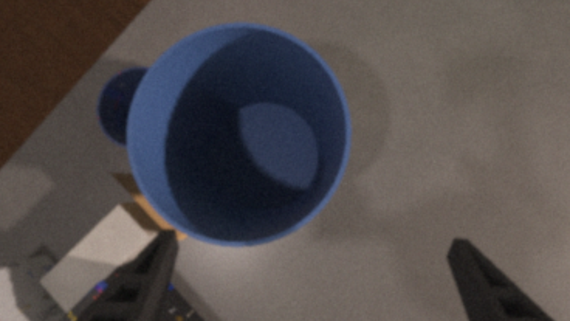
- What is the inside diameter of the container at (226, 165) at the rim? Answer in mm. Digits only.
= 124
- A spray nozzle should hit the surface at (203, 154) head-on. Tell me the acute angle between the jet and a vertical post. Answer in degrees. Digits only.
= 87
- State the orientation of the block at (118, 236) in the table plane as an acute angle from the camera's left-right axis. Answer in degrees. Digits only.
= 45
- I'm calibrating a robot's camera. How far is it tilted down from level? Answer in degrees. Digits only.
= 86
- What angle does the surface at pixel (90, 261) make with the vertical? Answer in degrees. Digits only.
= 90
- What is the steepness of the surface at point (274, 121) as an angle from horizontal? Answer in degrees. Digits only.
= 0
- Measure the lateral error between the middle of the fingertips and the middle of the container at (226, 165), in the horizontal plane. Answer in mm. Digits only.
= 63
